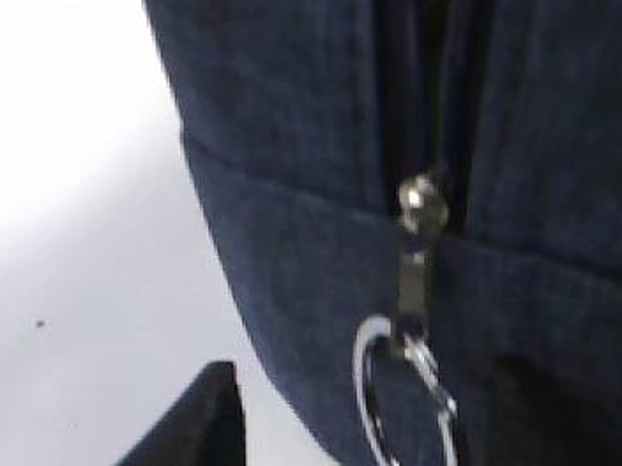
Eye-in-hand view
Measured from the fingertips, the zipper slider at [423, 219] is 3.3 cm away.
